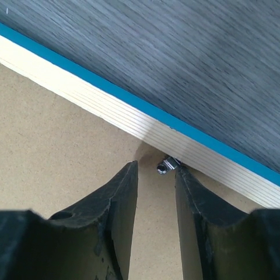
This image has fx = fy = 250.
### Checking alignment with the rail at (85, 88): does the arm go left or right?
left

### how much do we shift the wrist sideways to center the fingers on the clip at (166, 166)
0.007 meters right, more or less.

### What forward distance along the gripper's pointing direction separates the fingertips from the rail at (85, 88)?
0.025 meters more.

